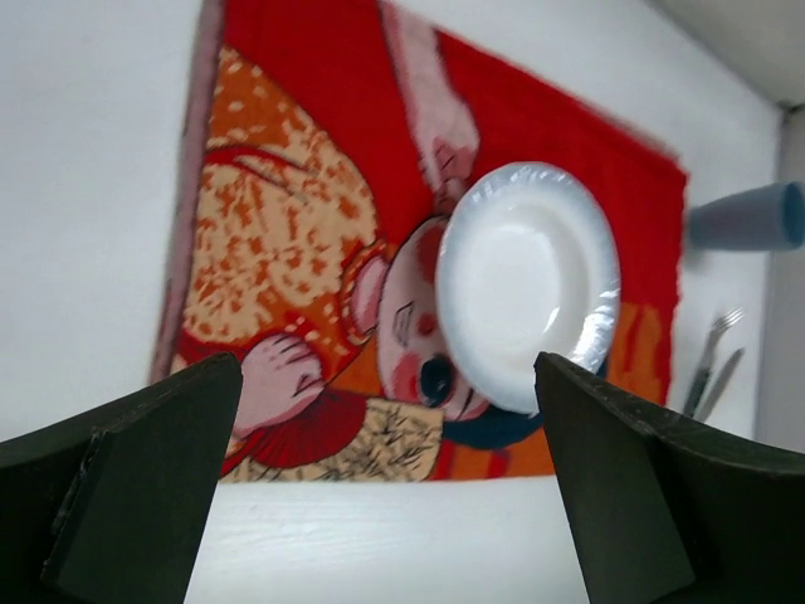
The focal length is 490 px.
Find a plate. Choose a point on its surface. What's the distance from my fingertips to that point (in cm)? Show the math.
Where the fingertips would meet: at (386, 362), depth ≈ 14.9 cm
Plate: at (528, 283), depth ≈ 44.6 cm
Forward = object depth - fingertip depth = 44.6 - 14.9 = 29.7 cm
Right of the fingertips ≈ 11.7 cm
Down from the fingertips ≈ -3.9 cm
Distance = √(forward² + right² + down²) = √(29.7² + 11.7² + (-3.9)²) = 32.2 cm
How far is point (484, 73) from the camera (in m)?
0.428
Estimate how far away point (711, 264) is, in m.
0.633
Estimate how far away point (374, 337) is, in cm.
37.4
